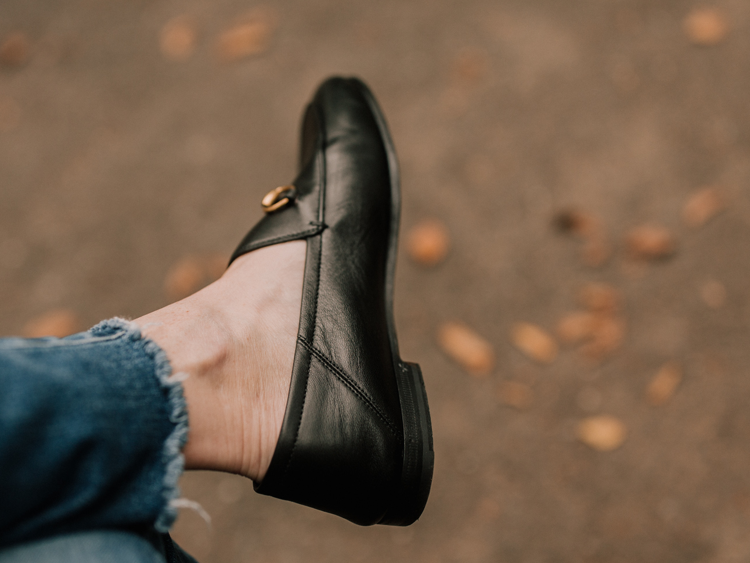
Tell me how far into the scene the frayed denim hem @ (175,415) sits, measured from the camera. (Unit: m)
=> 0.337
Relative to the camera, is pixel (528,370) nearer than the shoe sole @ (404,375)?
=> no
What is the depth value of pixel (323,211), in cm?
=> 47.1
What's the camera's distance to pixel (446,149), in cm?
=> 65.1
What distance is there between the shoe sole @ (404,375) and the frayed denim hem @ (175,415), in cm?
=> 17.1
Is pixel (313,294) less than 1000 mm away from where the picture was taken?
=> yes
